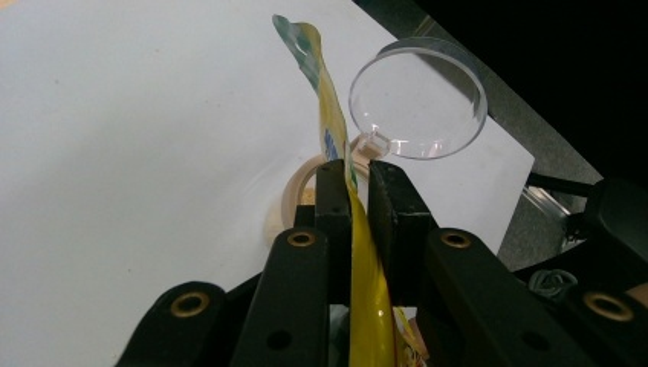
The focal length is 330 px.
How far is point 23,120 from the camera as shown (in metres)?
0.256

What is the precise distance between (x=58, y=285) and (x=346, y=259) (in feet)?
0.820

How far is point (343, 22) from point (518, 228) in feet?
4.278

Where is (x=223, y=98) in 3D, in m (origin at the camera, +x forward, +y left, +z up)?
(0.317, 0.096, 0.081)

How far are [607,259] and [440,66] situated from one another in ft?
1.099

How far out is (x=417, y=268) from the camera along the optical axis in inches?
3.25

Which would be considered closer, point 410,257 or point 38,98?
point 410,257

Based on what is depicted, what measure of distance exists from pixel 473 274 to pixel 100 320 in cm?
26.7

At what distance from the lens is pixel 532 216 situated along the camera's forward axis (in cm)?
140.6

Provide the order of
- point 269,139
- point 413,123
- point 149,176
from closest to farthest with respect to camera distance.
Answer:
point 413,123
point 149,176
point 269,139

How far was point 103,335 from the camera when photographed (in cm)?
23.3

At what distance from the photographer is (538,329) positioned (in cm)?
5.1

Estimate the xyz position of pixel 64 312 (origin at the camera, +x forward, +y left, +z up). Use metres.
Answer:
(0.229, 0.181, -0.090)

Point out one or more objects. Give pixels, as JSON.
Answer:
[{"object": "clear lid", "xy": [416, 100]}]

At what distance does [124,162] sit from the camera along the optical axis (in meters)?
0.271

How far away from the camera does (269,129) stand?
32.3 centimetres

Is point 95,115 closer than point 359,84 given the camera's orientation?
No

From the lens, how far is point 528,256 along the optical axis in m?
1.344
